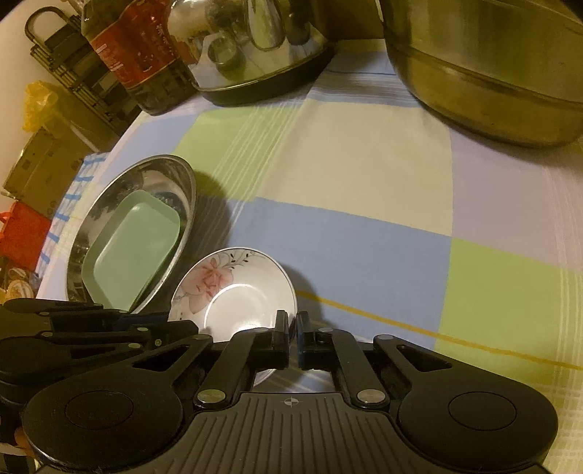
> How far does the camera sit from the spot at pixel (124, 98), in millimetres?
1632 millimetres
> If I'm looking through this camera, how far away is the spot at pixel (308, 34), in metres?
0.262 metres
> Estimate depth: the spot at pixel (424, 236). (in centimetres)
17.9 centimetres
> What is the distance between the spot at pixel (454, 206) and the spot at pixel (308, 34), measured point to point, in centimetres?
27.2 centimetres
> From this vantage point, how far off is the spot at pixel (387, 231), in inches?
7.5 inches
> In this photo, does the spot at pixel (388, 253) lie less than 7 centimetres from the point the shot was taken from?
No
